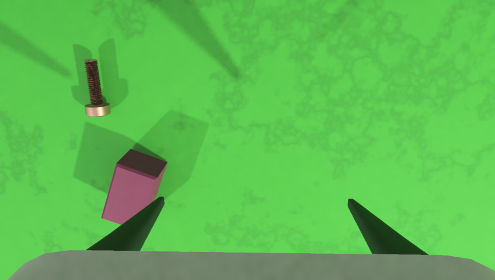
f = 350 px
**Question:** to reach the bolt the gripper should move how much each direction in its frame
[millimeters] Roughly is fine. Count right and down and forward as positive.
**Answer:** (-101, -46, +57)

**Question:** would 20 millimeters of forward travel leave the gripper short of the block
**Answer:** Yes.

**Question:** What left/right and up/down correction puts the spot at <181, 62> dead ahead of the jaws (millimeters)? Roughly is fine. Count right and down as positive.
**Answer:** (-47, -63)

